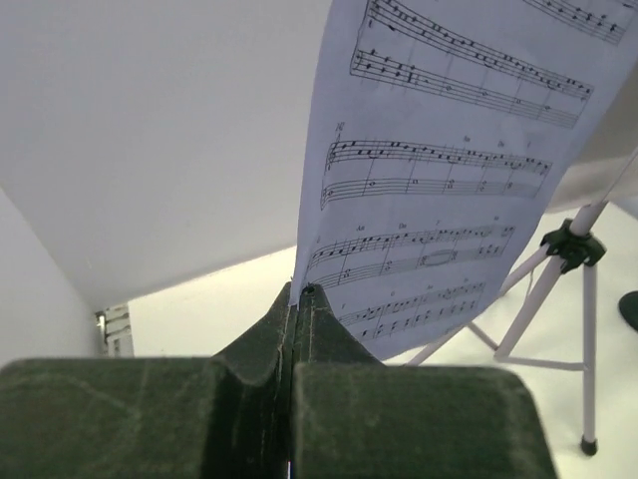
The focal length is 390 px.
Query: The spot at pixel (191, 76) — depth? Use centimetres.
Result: Close to 53.5 centimetres.
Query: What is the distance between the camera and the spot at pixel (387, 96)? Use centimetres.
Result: Somewhere near 13.4 centimetres.
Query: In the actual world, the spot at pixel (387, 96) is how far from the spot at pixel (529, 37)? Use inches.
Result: Straight line: 2.8 inches.
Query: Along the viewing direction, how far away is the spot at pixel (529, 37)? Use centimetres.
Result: Close to 15.4 centimetres.
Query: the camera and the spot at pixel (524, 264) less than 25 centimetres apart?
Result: no
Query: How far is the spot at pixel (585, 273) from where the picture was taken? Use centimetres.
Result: About 43.5 centimetres from the camera.
